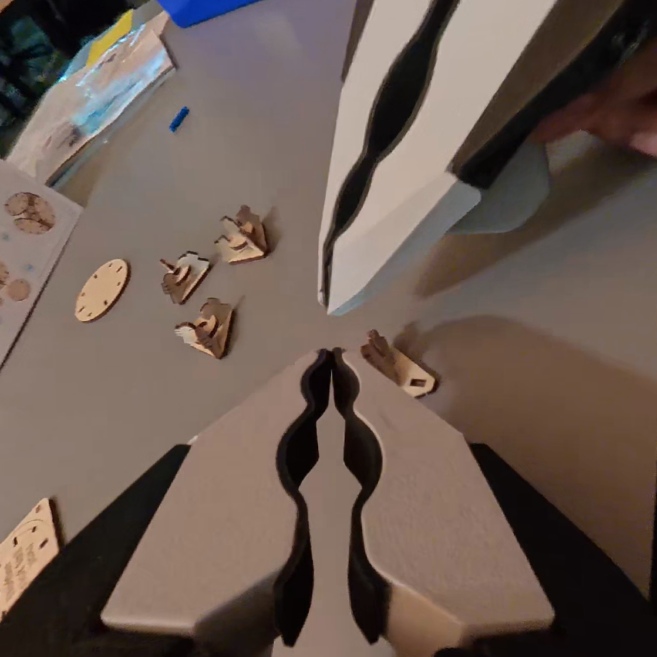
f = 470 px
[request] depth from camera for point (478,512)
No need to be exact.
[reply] about 8 centimeters
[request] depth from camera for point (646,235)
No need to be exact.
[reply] about 16 centimeters
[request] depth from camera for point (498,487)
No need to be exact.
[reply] about 8 centimeters
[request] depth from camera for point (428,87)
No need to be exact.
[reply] about 13 centimeters
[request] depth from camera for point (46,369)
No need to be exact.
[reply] about 34 centimeters
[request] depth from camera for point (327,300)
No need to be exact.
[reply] about 17 centimeters
